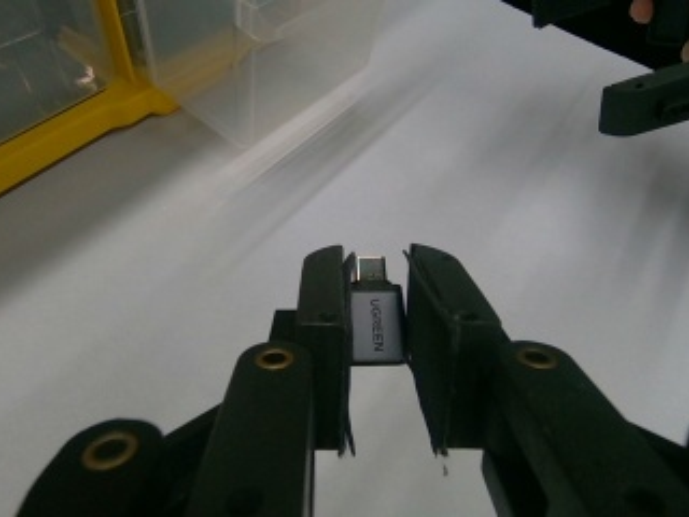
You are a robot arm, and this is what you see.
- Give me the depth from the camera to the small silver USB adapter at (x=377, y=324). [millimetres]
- Close to 86 millimetres.
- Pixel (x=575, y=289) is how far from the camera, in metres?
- Depth: 0.252 metres.
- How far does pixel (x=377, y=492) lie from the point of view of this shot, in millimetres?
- 182 millimetres.
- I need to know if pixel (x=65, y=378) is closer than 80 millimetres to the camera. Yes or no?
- No
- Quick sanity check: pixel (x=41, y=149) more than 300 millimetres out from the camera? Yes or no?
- No
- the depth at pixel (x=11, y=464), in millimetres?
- 166 millimetres, roughly.
